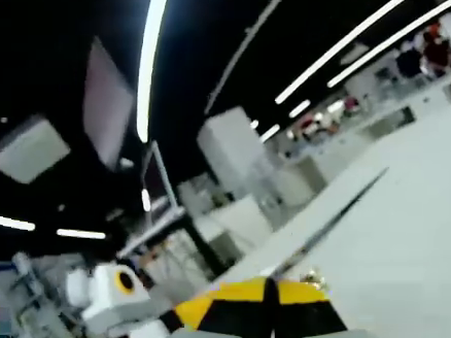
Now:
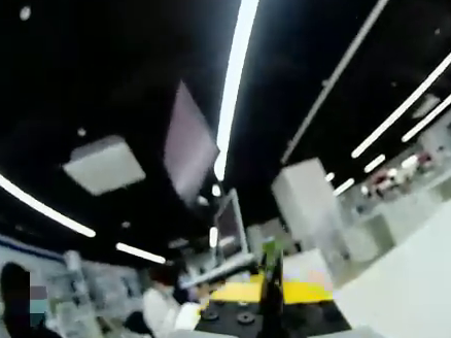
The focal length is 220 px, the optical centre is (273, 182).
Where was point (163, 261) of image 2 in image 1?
[103, 236]
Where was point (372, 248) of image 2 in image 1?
[304, 190]
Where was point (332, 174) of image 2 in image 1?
[256, 121]
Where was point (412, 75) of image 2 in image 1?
[341, 24]
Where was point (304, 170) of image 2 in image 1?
[228, 120]
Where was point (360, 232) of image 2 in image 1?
[290, 175]
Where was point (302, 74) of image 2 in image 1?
[224, 23]
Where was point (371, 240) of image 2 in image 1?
[302, 182]
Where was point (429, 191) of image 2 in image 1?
[358, 132]
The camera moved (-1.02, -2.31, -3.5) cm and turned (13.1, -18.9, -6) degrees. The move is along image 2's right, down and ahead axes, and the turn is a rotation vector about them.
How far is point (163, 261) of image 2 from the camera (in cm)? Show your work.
In image 1: (103, 236)
Lens distortion: too large to triangulate
Estimated depth ≈ 466.1 cm
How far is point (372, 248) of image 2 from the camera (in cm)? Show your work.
In image 1: (304, 190)
Lens distortion: too large to triangulate
Estimated depth ≈ 283.2 cm
